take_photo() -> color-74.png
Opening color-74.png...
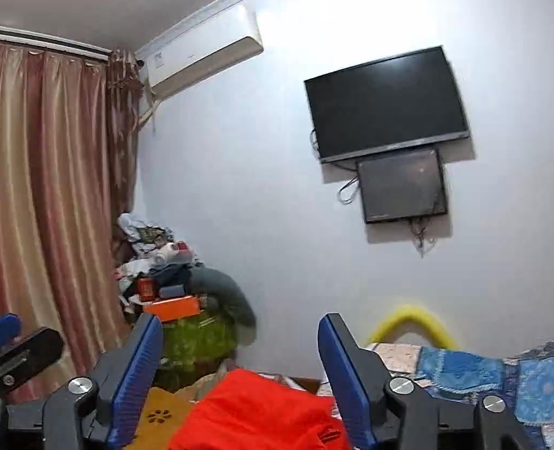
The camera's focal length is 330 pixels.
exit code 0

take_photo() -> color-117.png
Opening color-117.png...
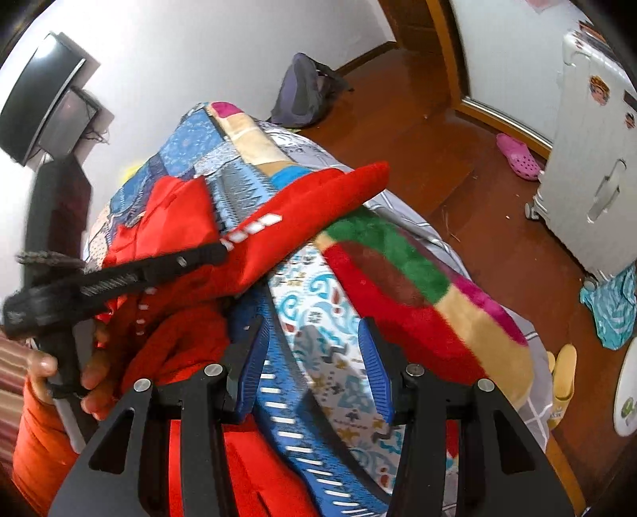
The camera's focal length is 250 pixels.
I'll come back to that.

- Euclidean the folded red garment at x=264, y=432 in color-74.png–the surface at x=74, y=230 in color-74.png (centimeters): 160.0
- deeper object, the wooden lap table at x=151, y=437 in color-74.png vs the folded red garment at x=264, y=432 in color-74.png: wooden lap table
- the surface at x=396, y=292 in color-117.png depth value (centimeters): 14.1
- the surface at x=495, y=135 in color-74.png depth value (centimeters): 118.6
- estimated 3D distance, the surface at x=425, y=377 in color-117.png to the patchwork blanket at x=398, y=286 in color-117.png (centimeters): 8.0
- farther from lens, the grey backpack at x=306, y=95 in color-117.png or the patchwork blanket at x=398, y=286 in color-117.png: grey backpack
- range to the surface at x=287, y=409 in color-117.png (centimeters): 11.9
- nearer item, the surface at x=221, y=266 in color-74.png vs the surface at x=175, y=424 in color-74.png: surface at x=175, y=424 in color-74.png
